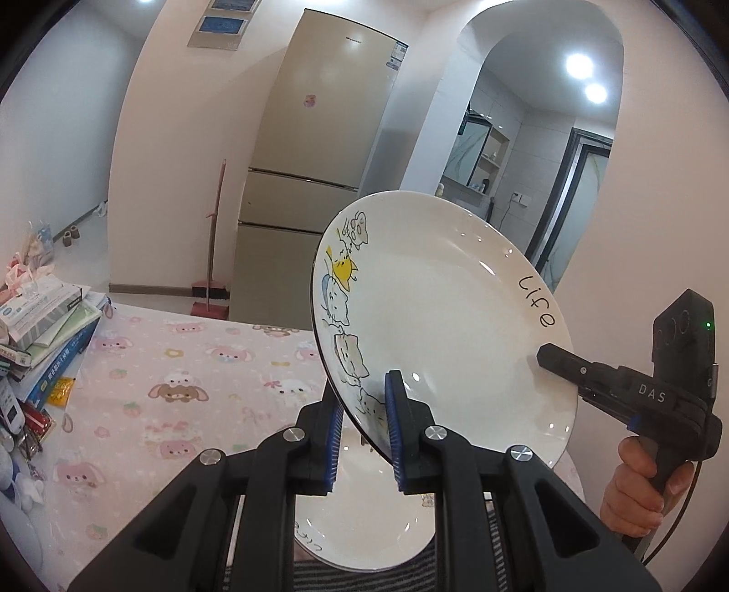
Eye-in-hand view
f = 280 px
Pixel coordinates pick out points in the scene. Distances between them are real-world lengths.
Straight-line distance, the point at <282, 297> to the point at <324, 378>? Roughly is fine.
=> 100 centimeters.
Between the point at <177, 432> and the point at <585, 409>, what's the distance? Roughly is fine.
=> 90 centimeters.
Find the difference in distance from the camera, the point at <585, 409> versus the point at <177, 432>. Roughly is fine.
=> 26 centimeters.
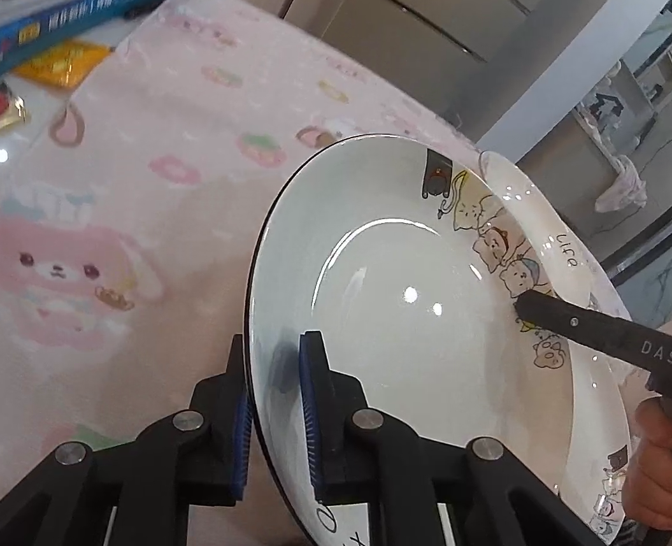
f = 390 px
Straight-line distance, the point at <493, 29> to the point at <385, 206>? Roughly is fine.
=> 121 centimeters.
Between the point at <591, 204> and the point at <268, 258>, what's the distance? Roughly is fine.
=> 213 centimeters.
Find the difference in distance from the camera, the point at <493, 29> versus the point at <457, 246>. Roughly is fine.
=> 80 centimeters.
